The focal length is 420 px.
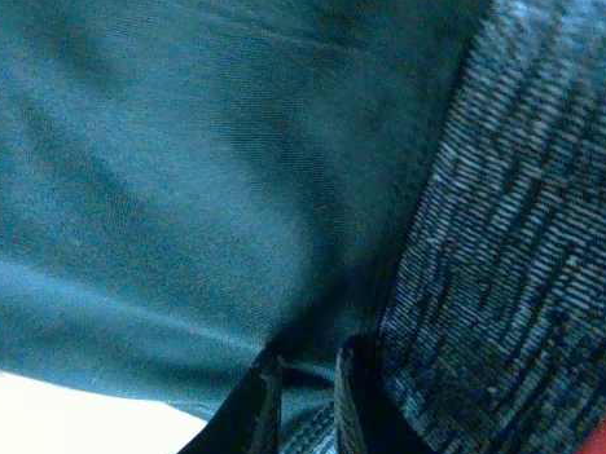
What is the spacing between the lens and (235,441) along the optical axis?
2.26 inches

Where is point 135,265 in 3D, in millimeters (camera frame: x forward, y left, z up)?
(116, 46, -11)

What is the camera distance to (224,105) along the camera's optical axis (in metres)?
0.093

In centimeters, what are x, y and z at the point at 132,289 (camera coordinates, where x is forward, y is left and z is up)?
(11.8, 4.8, -1.7)

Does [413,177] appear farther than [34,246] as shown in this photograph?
No

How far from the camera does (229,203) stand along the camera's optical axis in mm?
99

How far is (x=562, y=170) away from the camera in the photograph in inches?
2.83

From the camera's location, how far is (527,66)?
0.231ft

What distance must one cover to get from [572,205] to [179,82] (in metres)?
0.084

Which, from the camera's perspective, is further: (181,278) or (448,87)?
(181,278)

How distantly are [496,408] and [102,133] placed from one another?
4.44 inches

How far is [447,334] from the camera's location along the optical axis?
0.290 feet

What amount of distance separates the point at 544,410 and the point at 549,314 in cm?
2.0

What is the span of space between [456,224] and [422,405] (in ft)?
0.137

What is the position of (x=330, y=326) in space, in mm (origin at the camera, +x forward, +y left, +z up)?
(104, -7, -25)

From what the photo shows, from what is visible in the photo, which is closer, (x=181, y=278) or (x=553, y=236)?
(x=553, y=236)

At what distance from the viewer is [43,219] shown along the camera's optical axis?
12.3cm

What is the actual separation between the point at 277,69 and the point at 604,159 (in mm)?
63

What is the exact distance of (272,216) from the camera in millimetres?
96

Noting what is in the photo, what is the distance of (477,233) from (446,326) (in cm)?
2.1

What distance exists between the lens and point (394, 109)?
0.274 feet
